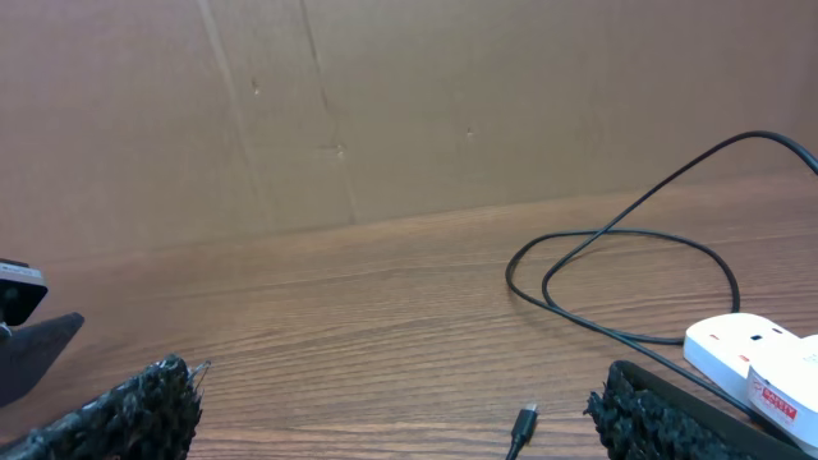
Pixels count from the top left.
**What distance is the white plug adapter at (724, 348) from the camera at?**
Approximately 28.3 cm

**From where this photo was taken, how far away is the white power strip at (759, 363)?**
Approximately 25.1 cm

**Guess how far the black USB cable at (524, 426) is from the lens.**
Approximately 27.9 cm

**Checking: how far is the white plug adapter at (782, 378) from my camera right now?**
Approximately 23.3 cm

